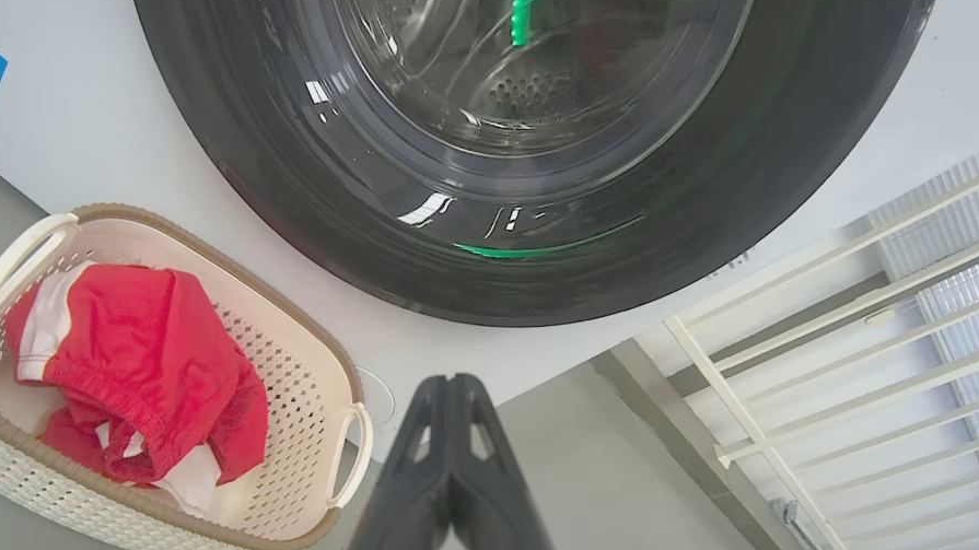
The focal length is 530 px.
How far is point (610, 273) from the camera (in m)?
0.40
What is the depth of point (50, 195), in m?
0.48
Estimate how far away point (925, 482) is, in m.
1.58
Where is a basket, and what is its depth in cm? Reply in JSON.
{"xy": [276, 508], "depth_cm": 47.1}
